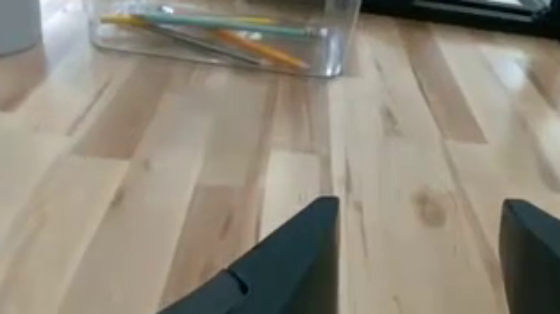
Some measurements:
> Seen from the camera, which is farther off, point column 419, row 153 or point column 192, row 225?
point column 419, row 153
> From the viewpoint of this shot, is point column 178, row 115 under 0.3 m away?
No.
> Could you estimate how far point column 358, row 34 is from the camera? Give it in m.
0.65
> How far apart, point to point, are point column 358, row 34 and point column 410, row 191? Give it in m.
0.30
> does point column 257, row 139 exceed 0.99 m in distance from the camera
No.
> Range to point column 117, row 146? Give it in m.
0.41
